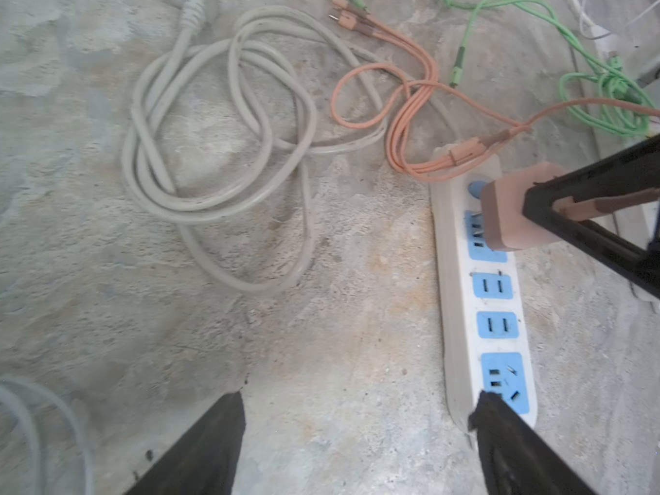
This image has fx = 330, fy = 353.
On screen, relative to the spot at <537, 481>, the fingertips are higher.
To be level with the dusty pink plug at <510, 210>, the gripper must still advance 12.2 centimeters.
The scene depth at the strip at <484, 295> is 21.3 centimeters.
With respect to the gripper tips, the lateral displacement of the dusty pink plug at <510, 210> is 9.3 centimeters to the right.
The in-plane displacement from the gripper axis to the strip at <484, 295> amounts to 8.0 centimeters to the right and 5.1 centimeters down.
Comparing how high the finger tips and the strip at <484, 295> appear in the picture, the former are lower.
